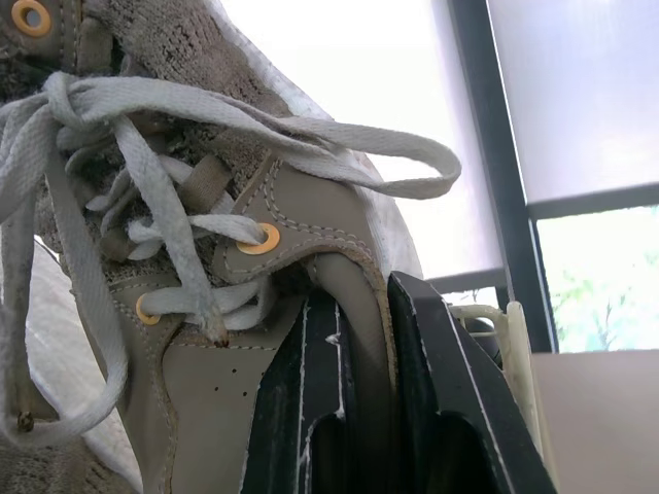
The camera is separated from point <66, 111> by 8.3 cm.
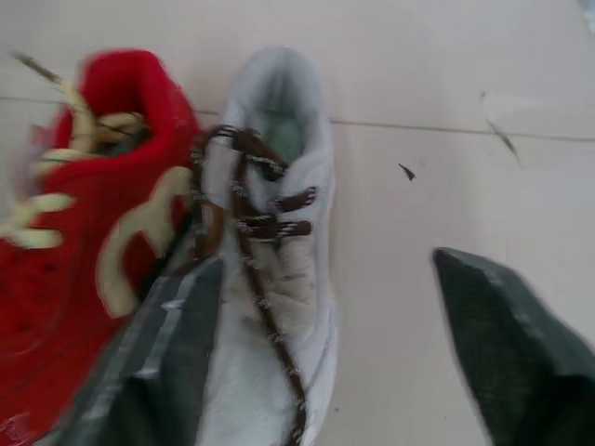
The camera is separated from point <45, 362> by 12.0 cm.
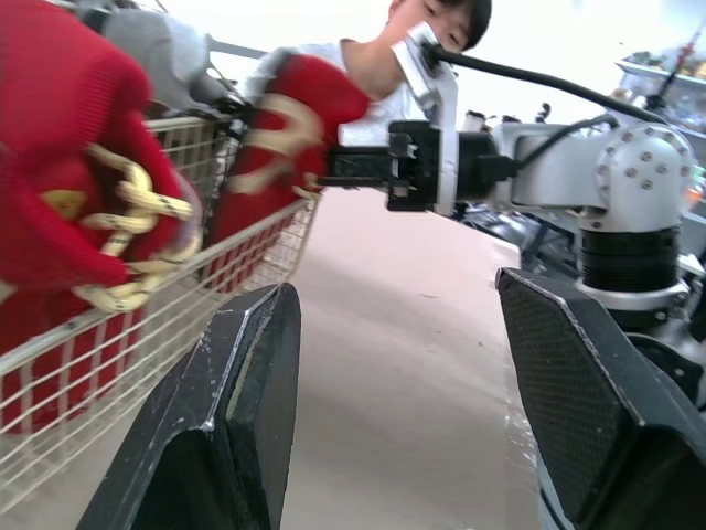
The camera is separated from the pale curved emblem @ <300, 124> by 25.4 cm.
